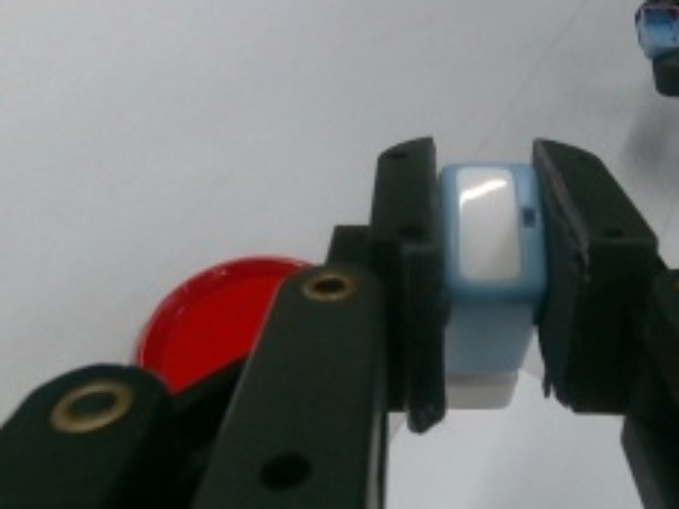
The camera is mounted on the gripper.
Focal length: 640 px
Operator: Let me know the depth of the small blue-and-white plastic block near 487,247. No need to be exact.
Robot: ~10 cm
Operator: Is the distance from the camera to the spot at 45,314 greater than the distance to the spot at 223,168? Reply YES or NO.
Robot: NO
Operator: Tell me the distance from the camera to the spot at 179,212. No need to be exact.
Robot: ~27 cm
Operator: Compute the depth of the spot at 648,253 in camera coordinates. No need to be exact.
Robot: ~8 cm
